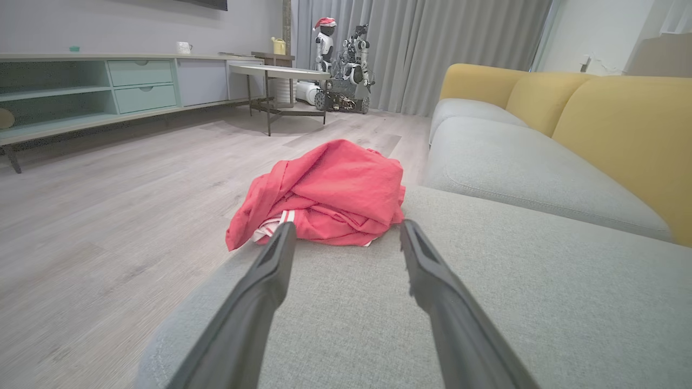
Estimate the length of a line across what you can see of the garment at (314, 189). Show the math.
True size ≈ 12.2 cm
Edges: (313, 149), (316, 242)
Size in pixels = √((316 − 313)² + (242 − 149)²) = 93 px
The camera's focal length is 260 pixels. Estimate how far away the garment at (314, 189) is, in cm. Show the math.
Distance from the camera = focal length × true size ÷ size in pixels = 260 × 12.2 ÷ 93 = 34.1 cm
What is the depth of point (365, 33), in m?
3.215
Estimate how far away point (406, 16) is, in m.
3.257
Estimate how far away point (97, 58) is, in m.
1.338
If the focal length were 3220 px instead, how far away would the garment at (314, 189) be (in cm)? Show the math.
Distance from the camera = focal length × true size ÷ size in pixels = 3220 × 12.2 ÷ 93 = 422.4 cm
